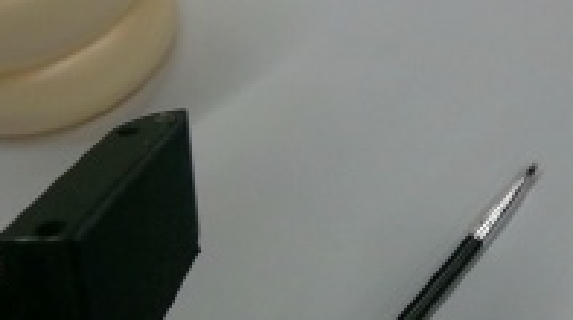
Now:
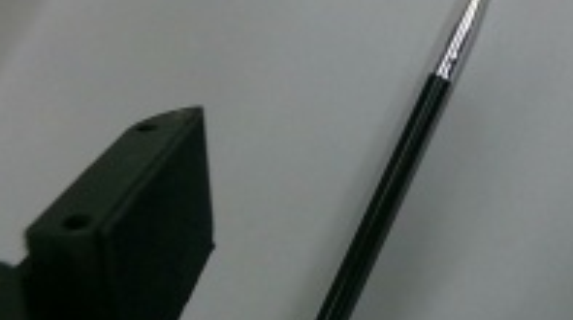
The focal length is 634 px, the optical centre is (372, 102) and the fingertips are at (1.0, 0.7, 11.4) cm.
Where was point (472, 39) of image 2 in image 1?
[507, 217]
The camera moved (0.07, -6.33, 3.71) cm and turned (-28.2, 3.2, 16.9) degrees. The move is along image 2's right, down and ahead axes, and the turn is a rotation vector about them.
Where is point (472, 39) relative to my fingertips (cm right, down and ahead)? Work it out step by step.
Match in image 1: (507, 217)
Lens distortion: small
Corrected for the turn = (507, 217) rotated by (28.2, -3.2, -16.9) degrees = (457, -140)
Parallax in y = -140 - 39 = -179 px
Pixels from centre = -140 - 102 = -242 px
Depth = (focal length × move down - pixels from centre × move ahead) / parallax = (634 × (-6.33) - (-242) × 3.71) / (-179) = (-4013.22 - (-897.82)) / (-179) = -3115.4 / (-179) = 17.4 cm
Right of the camera = (x - centre x) × depth / focal length = (472 - 372) × 17.4 / 634 = 2.7 cm
Down from the camera = (y - centre y) × depth / focal length = (39 - 102) × 17.4 / 634 = -1.7 cm
Offset = (right, down, depth) - fingertips = (2.7, -1.7, 17.4) - (1.0, 0.7, 11.4) = (1.7, -2.4, 6.0) cm
Between the fingers? no
